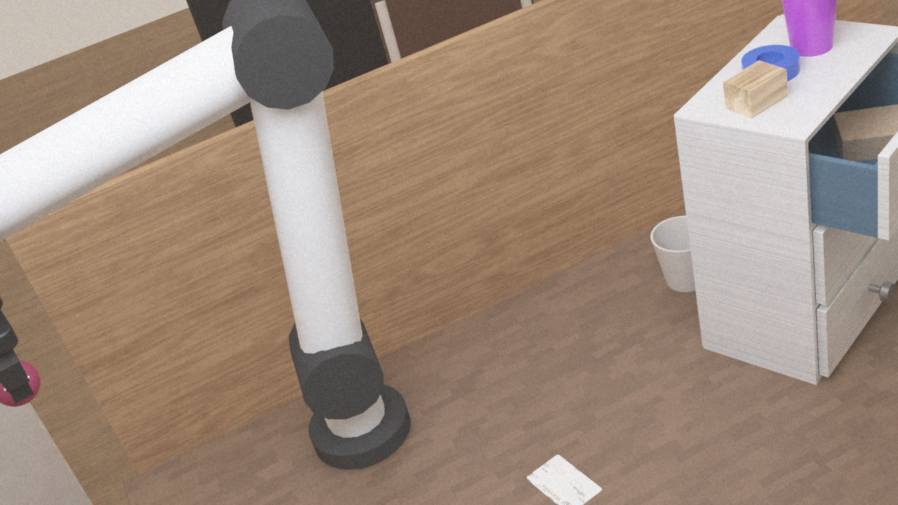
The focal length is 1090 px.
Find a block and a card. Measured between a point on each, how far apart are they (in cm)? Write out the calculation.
Block: at (755, 89), depth ≈ 123.9 cm
Card: at (563, 482), depth ≈ 136.5 cm
Offset in the image plane ≈ 51.5 cm
Depth offset = 136.5 - 123.9 = 12.6 cm
Total distance = √(offset in the image plane² + depth offset²) = √(51.5² + 12.6²) = 53.0 cm
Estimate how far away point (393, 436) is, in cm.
146.1
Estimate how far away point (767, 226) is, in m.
1.300
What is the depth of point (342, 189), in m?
1.796
